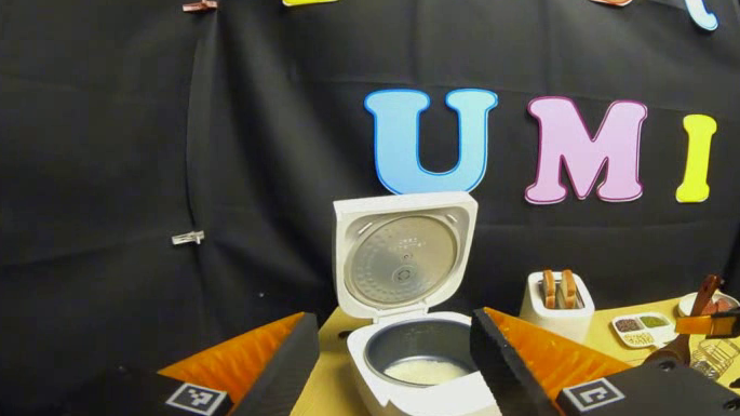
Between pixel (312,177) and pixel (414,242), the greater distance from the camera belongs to pixel (312,177).
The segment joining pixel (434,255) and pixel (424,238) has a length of 5.1 cm.
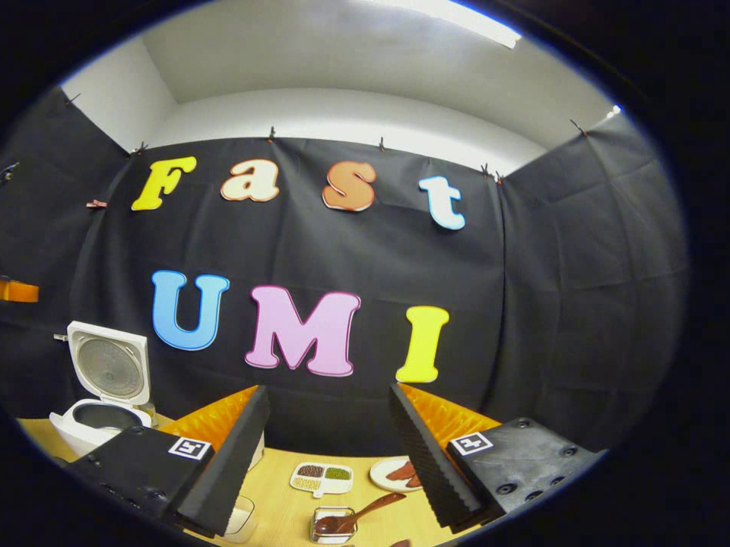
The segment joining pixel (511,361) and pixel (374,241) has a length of 74.5 cm.
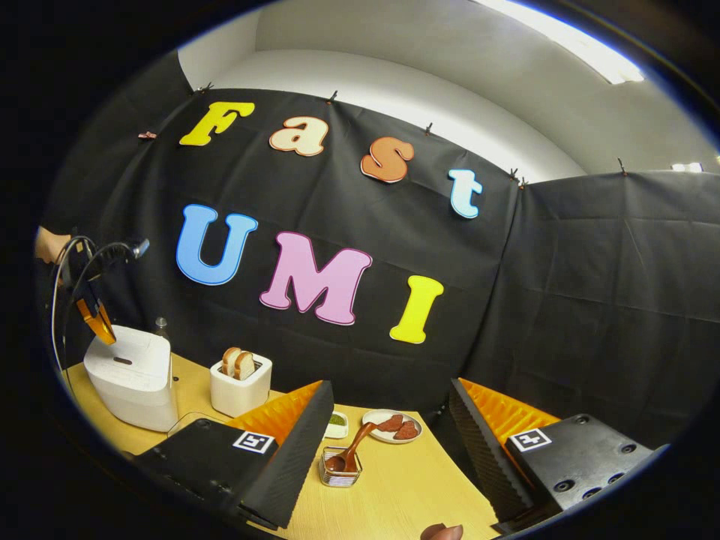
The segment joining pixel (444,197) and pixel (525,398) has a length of 102.7 cm.
